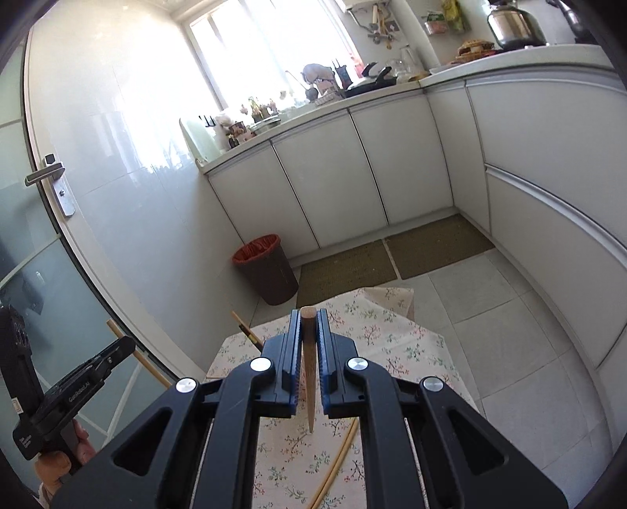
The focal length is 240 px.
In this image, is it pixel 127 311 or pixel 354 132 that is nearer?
pixel 127 311

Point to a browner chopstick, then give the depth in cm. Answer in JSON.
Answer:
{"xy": [308, 337], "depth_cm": 11.7}

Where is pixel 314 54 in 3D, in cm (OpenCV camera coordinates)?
(3.4, -145.6, 125.9)

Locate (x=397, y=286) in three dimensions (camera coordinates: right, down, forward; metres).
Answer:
(0.373, 0.115, 0.977)

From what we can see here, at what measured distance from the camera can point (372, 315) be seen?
0.553 meters

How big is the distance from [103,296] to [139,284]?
0.242 metres

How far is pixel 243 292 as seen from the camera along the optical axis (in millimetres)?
1212

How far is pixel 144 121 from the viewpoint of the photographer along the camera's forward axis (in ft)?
2.466

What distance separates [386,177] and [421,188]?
0.196 metres

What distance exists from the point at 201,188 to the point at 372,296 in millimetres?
960

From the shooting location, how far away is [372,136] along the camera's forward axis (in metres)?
1.006

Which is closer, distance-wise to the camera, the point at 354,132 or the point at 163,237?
the point at 163,237

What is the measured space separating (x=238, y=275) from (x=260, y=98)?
1.277 meters

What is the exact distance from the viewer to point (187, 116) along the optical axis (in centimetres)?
107.3

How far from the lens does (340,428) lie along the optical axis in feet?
1.160

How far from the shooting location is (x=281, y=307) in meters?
1.189

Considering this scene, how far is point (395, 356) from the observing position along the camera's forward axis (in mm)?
439

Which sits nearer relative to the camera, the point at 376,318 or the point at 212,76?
the point at 376,318
